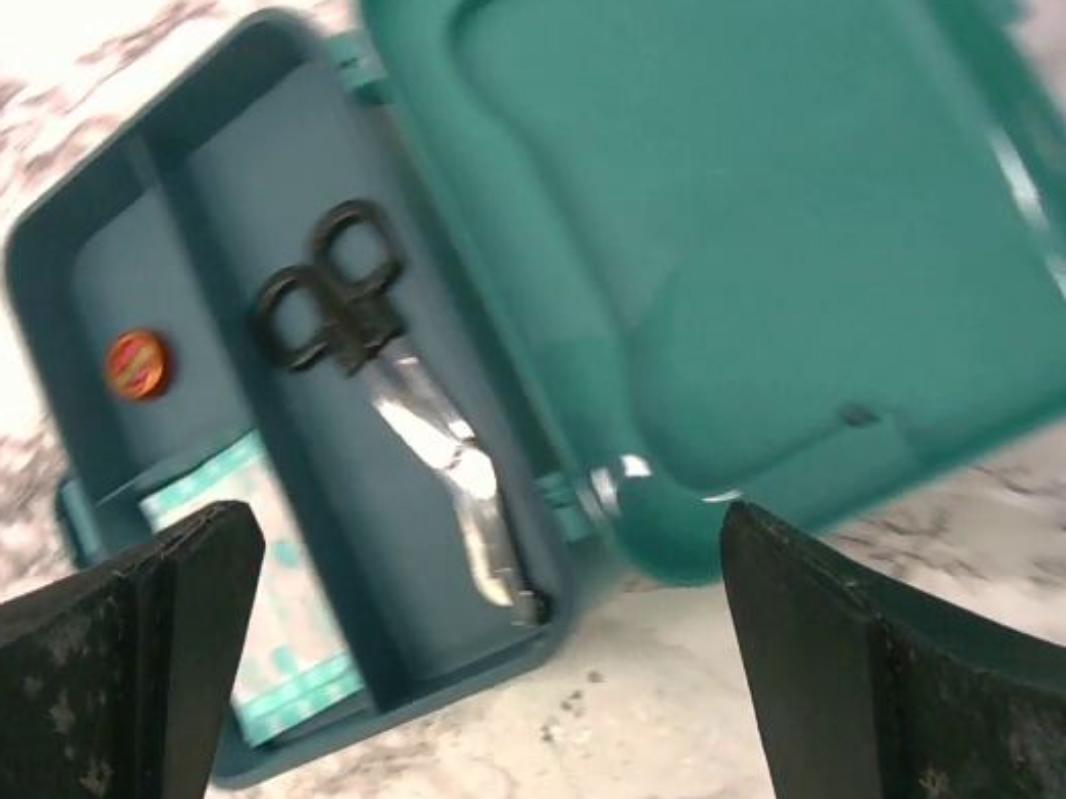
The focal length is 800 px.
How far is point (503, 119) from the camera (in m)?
0.249
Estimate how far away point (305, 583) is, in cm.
26.6
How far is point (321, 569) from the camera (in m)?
0.251
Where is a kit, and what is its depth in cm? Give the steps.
Position in the image: (654, 223)
Opposite edges: (57, 493), (1010, 42)
Span in pixels = sqrt((1010 - 57)**2 + (493 - 42)**2) = 1054 px
Actual span ~ 34.2 cm
Distance from the camera = focal length * actual span / span in pixels = 800 * 34.2 / 1054 = 26.0 cm
